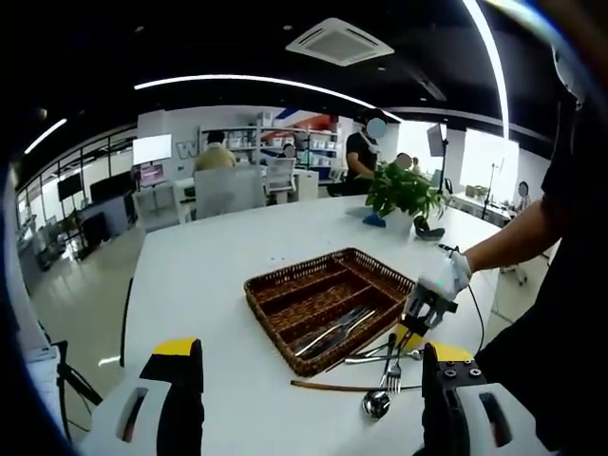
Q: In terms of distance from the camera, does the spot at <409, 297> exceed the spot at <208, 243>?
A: nope
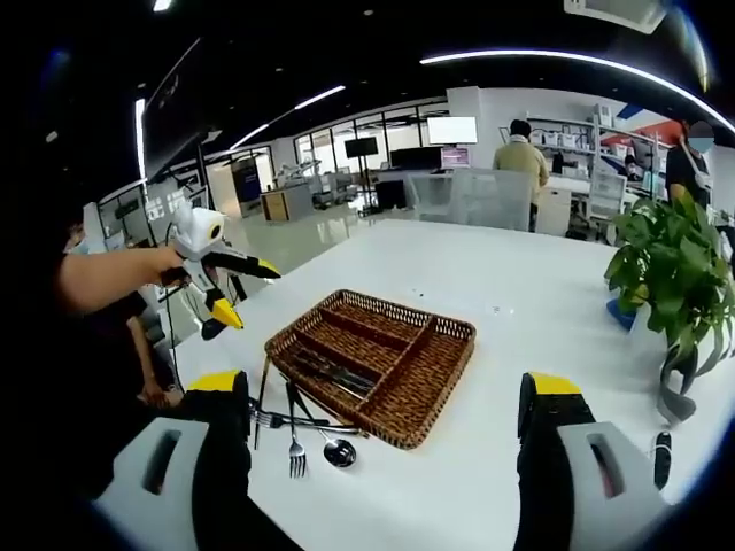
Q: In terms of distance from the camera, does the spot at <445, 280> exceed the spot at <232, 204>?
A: nope
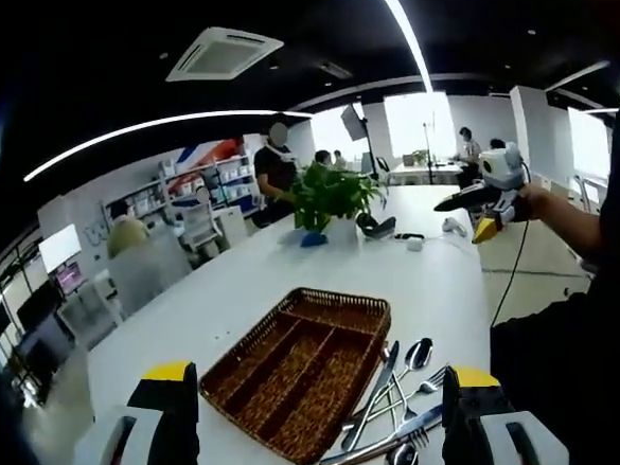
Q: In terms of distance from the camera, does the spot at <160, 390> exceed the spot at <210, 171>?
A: nope
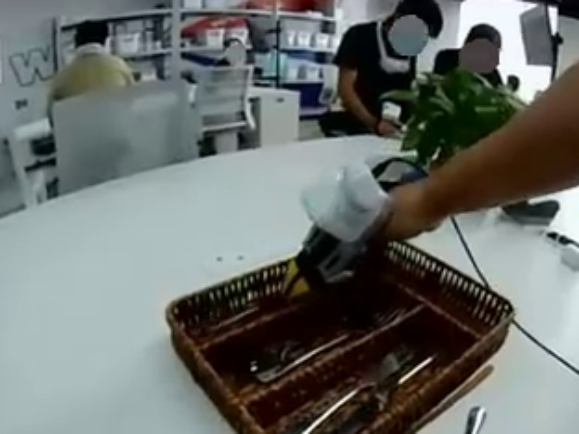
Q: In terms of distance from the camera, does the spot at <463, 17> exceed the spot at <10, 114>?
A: yep
